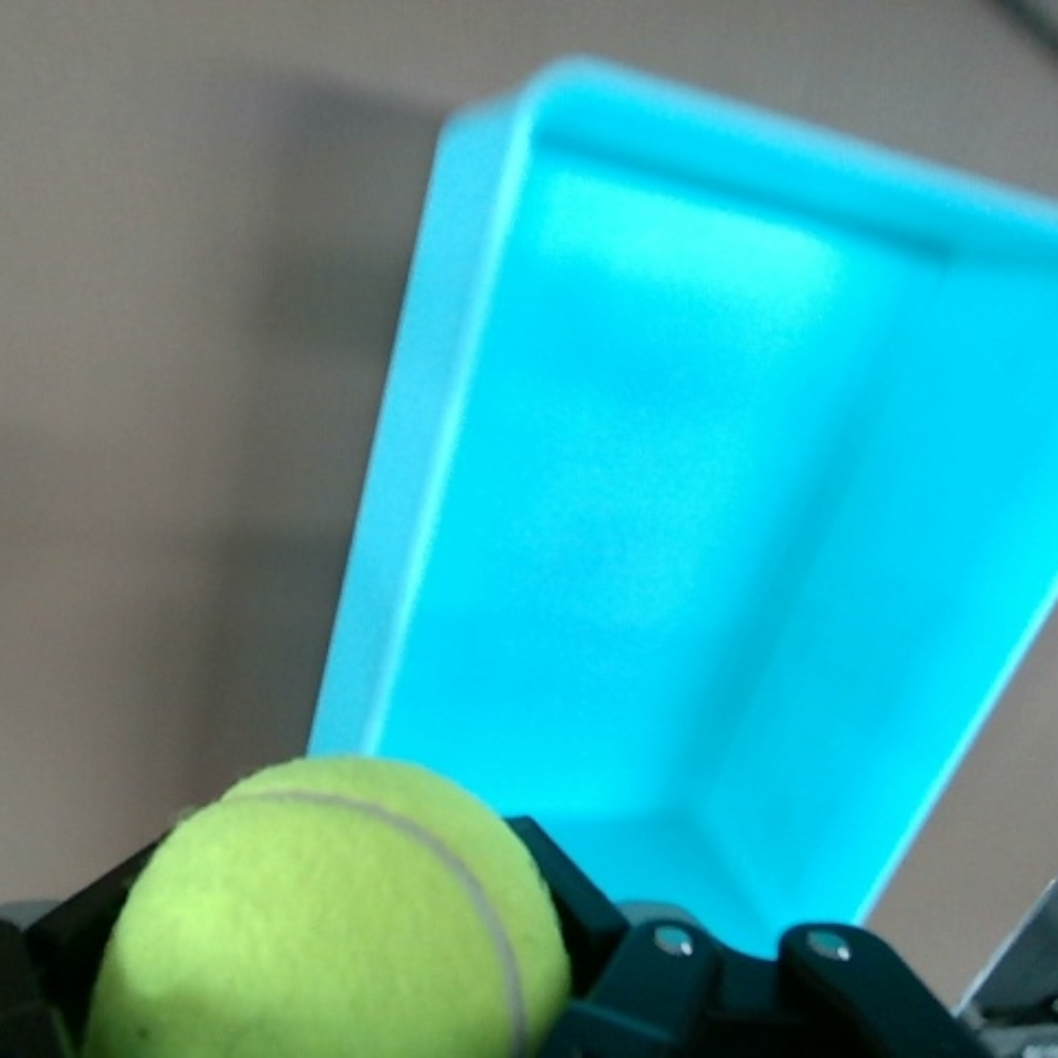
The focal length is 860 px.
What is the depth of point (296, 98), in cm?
26.3
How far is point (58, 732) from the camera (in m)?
0.319
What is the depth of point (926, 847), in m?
0.496
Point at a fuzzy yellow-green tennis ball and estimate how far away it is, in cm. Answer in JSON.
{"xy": [331, 918], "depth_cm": 9.6}
